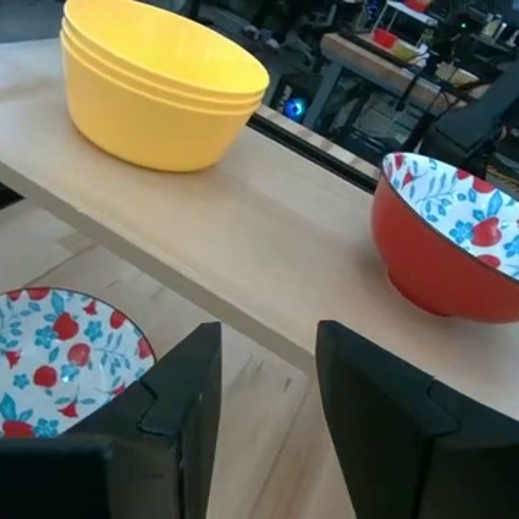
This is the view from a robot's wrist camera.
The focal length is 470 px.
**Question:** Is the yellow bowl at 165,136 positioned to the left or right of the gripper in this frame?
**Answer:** The yellow bowl at 165,136? left.

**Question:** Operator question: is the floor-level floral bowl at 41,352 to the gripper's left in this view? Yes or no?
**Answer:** Yes

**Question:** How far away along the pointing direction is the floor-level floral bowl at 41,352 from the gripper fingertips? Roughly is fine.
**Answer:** 0.17 m more.

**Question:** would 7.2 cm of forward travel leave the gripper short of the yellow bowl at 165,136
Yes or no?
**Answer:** Yes

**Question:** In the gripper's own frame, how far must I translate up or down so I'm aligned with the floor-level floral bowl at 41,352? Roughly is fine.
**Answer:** The gripper should go 0.10 m down.

